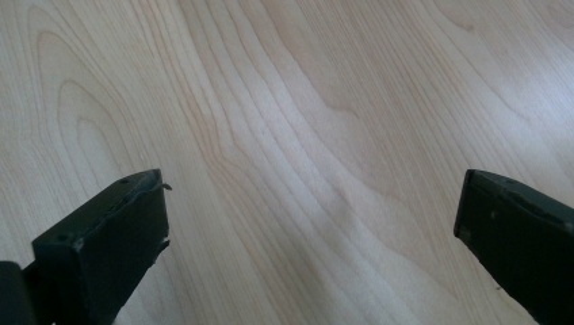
- What distance separates the spot at pixel <287, 256> from the camera? Report lengths in cm. A rough figure will do. Number only.
= 14
- What's the distance from my viewpoint to the spot at pixel <91, 88>? Report lengths in cm. A rough figure will do. Number only.
= 15
- Please report the distance between the lens and the spot at pixel <418, 179>. Report lengths in cm. A rough figure will do. Number only.
= 16
